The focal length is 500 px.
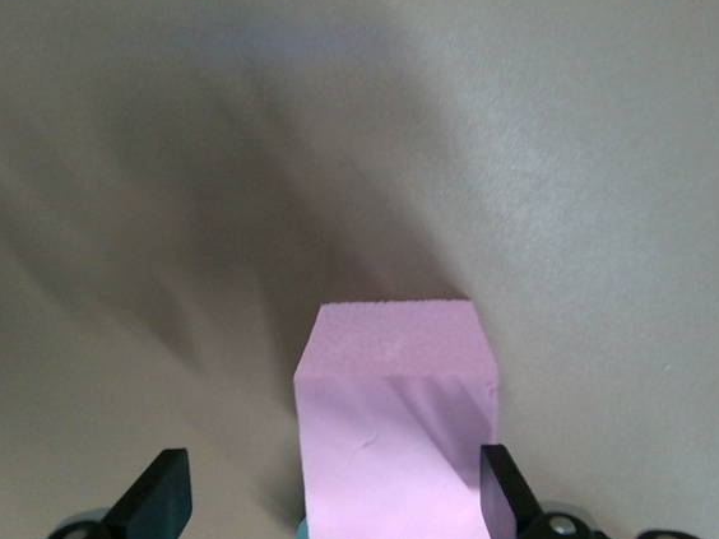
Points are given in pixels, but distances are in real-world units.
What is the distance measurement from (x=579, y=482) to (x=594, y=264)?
0.328ft

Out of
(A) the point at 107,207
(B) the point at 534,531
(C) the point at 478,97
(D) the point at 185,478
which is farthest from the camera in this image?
(A) the point at 107,207

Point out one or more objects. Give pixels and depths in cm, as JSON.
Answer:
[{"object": "block", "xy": [395, 418], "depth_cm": 14.2}]

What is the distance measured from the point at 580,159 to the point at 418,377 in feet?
0.333

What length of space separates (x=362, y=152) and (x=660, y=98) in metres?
0.105

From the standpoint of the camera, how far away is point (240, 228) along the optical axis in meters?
0.192

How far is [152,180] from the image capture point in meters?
0.189

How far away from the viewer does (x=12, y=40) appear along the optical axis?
17.8cm

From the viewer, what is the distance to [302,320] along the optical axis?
20.1 centimetres

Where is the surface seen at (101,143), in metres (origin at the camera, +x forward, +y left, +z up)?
(0.187, 0.097, 0.048)

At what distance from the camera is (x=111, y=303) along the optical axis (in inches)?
8.07

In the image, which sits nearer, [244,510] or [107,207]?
[107,207]

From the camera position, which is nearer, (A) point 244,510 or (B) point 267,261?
(B) point 267,261

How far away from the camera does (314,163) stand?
0.183 m

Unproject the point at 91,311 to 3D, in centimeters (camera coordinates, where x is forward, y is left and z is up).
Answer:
(20.7, 11.2, -1.8)

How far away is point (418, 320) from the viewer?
0.577 feet

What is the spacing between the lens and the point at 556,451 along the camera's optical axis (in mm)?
210

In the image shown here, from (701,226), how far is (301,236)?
15.0 centimetres
